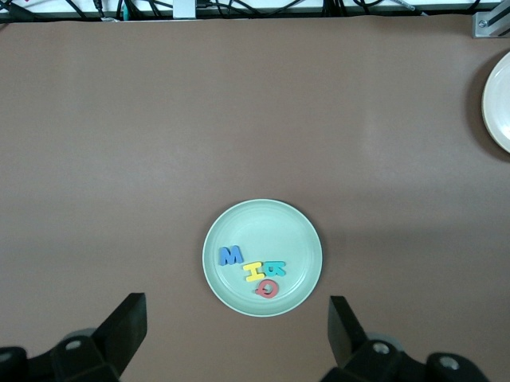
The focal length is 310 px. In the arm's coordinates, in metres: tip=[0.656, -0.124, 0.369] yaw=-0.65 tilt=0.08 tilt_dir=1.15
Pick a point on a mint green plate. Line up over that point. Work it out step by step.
Mint green plate: at (269, 231)
Going straight down, the gripper lands at: (256, 228)
Gap right in the picture: about 0.023 m
Gap up in the picture: about -0.005 m
Picture right, in the arm's axes = (cos(yaw), sin(yaw)) = (cos(-0.65), sin(-0.65)) = (0.796, -0.605)
Picture up, in the arm's axes = (-sin(yaw), cos(yaw)) = (0.605, 0.796)
Move = gap right * picture right + gap up * picture up = 0.023 * (0.796, -0.605) + (-0.005) * (0.605, 0.796) = (0.015, -0.018) m
Target = tip + move = (0.656, -0.124) + (0.015, -0.018) = (0.671, -0.142) m
Distance to move = sqrt(0.015^2 + (-0.018)^2) = 0.023 m
Lined up before the move (within 0.02 m)? 0.023 >= 0.02, so no
